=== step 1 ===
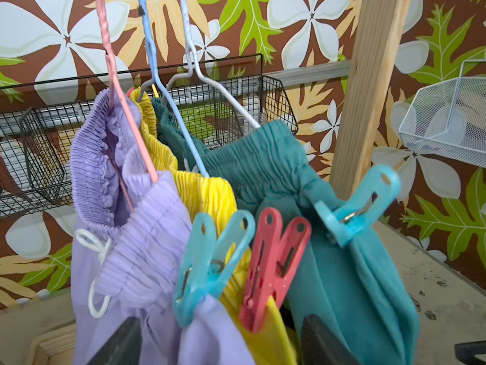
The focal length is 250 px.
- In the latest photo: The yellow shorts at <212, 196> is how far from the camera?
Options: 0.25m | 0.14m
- 0.14m
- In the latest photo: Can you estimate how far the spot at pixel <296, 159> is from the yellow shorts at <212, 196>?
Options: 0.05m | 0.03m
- 0.05m
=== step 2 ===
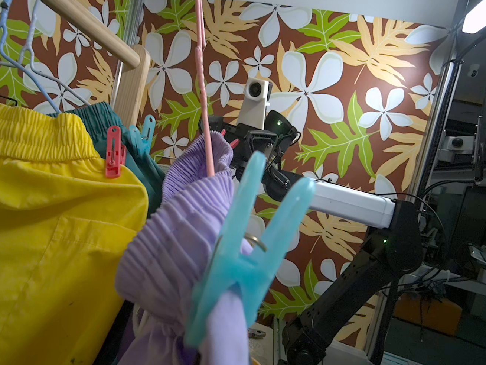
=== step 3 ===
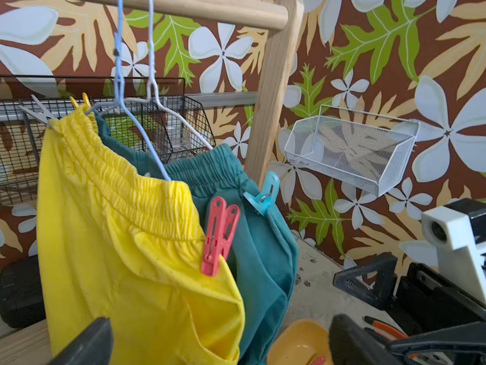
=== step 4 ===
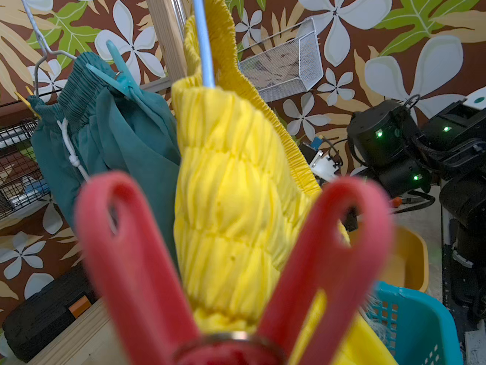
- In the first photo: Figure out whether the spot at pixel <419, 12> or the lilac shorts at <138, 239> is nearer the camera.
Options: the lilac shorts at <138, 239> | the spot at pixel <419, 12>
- the lilac shorts at <138, 239>
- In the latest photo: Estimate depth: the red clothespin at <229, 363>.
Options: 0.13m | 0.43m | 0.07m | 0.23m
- 0.07m
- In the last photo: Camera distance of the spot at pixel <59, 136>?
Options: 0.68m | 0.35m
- 0.35m
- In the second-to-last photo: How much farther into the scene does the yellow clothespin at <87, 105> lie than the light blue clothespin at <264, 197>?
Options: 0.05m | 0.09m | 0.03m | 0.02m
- 0.09m
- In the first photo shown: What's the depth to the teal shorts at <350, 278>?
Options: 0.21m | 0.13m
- 0.13m
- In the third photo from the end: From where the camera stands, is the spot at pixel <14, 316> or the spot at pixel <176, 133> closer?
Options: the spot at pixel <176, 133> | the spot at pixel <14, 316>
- the spot at pixel <14, 316>
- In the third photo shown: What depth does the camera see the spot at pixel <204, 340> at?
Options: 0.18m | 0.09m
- 0.18m
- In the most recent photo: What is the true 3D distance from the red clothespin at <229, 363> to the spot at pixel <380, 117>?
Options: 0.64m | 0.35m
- 0.35m
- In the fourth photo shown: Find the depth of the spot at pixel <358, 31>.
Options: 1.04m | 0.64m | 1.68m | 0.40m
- 0.64m
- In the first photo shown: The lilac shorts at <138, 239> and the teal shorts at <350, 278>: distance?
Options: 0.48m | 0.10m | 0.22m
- 0.10m
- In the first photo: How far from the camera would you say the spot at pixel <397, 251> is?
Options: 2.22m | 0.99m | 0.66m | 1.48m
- 0.66m
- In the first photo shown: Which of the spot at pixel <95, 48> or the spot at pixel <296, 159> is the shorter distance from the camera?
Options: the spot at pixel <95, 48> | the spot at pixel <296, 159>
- the spot at pixel <296, 159>
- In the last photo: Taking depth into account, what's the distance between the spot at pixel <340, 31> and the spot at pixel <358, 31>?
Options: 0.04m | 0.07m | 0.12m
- 0.04m
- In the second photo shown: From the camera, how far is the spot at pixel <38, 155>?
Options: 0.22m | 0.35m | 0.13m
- 0.22m
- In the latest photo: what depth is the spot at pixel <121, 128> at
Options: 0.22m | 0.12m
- 0.22m
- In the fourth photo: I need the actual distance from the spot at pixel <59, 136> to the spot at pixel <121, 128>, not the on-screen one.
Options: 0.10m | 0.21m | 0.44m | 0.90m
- 0.21m
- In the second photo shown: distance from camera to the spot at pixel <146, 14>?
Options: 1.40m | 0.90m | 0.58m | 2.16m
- 0.90m
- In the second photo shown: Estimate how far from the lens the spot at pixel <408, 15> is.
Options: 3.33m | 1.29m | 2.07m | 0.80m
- 0.80m
